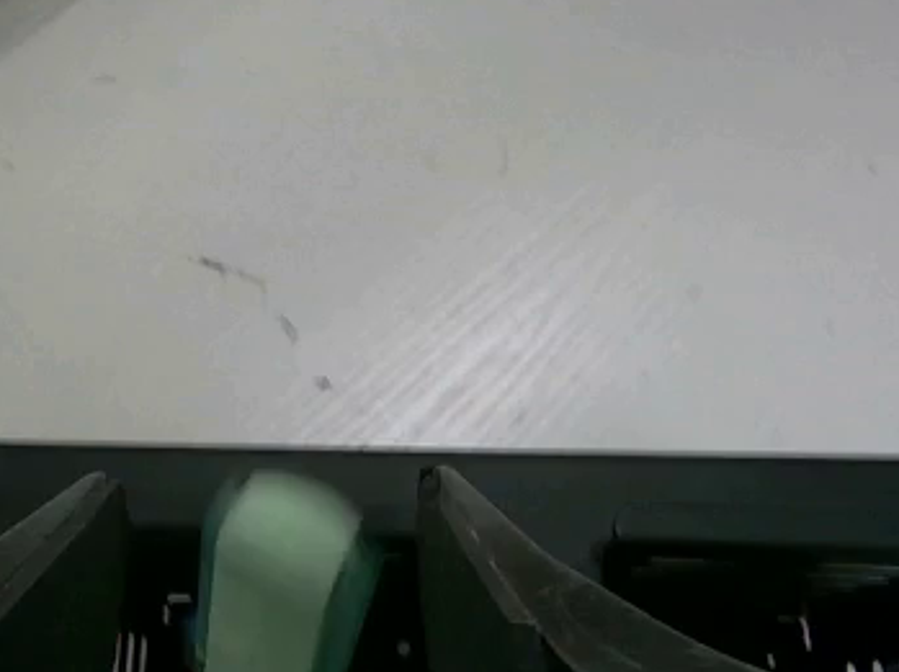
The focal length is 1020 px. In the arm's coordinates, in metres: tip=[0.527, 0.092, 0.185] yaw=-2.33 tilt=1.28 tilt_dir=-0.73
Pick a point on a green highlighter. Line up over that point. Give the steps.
Green highlighter: pixel (287, 562)
Going straight down, the gripper lands at: (278, 508)
Error right in the image ≈ 0.002 m
Error up in the image ≈ -0.009 m
Image right, in the arm's axes = (cos(yaw), sin(yaw)) = (cos(-2.33), sin(-2.33)) = (-0.688, -0.725)
Image up, in the arm's axes = (-sin(yaw), cos(yaw)) = (0.725, -0.688)
Move = error right × image right + error up × image up = 0.002 × (-0.688, -0.725) + (-0.009) × (0.725, -0.688) = (-0.008, 0.005) m
New position = tip + move = (0.527, 0.092) + (-0.008, 0.005) = (0.519, 0.097) m
Length of the move = √((-0.008)² + 0.005²) = 0.009 m
Already lined up (within 0.02 m)? 0.009 < 0.02, so yes
